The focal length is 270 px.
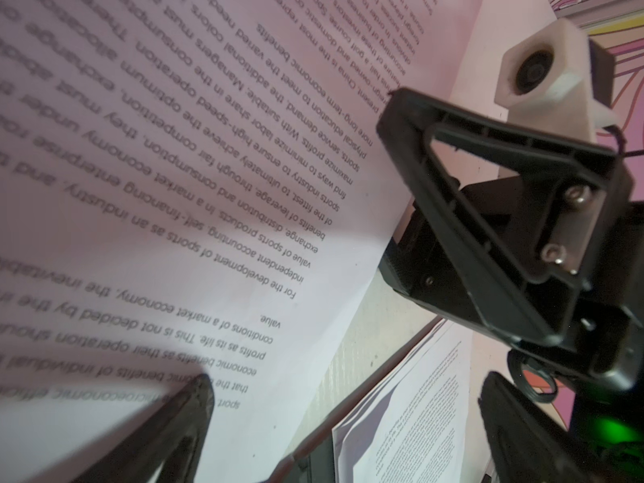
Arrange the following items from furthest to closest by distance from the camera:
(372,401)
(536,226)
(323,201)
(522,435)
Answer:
(372,401), (323,201), (536,226), (522,435)

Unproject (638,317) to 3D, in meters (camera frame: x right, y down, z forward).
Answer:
(0.107, 0.024, 0.083)

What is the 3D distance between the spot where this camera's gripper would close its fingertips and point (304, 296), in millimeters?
45

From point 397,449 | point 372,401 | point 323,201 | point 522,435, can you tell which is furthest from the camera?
point 397,449

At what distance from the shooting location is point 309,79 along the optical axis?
4.37 inches

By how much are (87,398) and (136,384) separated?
0.036 ft

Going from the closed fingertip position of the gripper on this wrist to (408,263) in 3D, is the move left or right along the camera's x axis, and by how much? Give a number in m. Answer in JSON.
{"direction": "right", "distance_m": 0.042}

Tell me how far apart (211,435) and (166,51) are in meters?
0.123

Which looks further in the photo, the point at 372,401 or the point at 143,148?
the point at 372,401

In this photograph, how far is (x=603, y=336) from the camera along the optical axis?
0.085m

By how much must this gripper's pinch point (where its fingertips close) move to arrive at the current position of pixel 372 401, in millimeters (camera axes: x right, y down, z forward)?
(26, 49, 82)

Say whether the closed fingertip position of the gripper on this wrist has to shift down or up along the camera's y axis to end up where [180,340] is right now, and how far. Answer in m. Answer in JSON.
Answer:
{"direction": "up", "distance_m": 0.018}

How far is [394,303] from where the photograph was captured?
18.1 centimetres

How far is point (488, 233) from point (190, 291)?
10.2 centimetres

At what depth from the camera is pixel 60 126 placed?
0.070 meters

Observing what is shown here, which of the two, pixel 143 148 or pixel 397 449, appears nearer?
pixel 143 148

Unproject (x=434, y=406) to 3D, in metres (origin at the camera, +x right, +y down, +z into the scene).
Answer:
(0.111, 0.150, 0.257)

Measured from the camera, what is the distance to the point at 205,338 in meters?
0.101

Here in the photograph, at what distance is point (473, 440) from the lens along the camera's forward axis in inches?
14.65

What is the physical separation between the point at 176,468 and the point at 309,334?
6.5 centimetres

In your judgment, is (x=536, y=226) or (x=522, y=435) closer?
(x=522, y=435)

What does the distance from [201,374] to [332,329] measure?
0.065m

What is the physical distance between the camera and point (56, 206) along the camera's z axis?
7.2 centimetres

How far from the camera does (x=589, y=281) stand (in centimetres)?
8.6

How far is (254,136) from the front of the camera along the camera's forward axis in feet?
0.330

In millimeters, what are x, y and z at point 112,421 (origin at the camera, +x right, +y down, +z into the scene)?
(-62, 50, 87)

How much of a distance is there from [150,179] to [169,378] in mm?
61
